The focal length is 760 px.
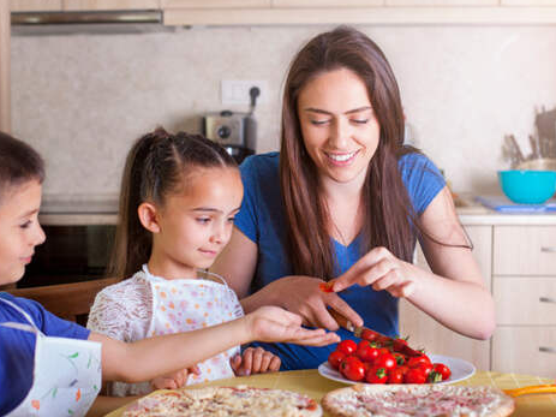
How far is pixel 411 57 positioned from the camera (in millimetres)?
3296

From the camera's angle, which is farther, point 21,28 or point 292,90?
point 21,28

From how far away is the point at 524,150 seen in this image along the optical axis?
3298 mm

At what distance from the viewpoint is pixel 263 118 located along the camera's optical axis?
3316 millimetres

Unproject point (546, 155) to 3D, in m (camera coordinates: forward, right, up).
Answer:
(3.28, 1.17, 0.23)

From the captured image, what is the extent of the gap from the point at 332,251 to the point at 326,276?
0.18ft

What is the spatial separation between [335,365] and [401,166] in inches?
24.3

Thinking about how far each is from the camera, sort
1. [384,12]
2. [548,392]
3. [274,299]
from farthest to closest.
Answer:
[384,12], [274,299], [548,392]

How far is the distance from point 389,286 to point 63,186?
2438 millimetres

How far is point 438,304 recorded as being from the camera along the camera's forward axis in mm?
1375

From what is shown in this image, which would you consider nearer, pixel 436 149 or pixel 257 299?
pixel 257 299

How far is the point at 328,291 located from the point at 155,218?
1.25 feet

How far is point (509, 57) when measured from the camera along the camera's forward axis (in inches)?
130

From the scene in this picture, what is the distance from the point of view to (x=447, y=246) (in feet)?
5.16

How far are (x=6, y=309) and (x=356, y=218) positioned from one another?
819 mm

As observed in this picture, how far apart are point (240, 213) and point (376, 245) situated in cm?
31

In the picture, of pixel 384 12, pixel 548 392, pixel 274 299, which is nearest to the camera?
pixel 548 392

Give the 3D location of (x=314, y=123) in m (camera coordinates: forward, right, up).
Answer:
(1.52, 0.07, 0.17)

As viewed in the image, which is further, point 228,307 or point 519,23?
point 519,23

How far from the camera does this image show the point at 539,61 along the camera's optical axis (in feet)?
10.8

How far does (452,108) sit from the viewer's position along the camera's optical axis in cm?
331

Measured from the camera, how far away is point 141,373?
1.13m

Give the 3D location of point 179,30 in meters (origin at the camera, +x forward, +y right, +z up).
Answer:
(3.31, -0.43, 0.78)
